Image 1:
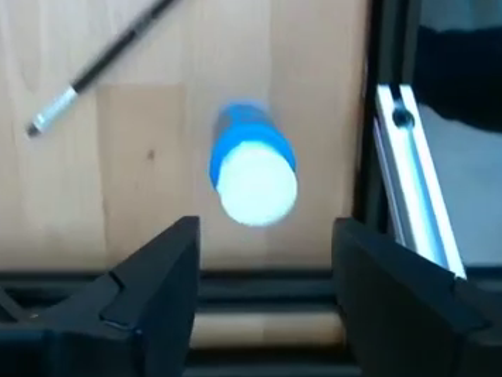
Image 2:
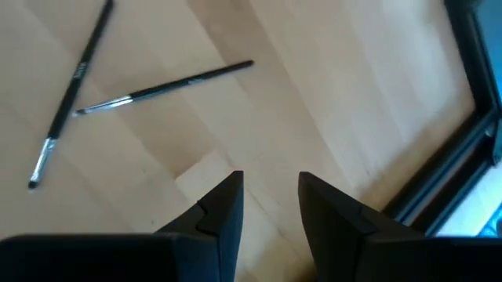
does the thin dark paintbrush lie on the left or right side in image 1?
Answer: Left
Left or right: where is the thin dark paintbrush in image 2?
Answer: Left
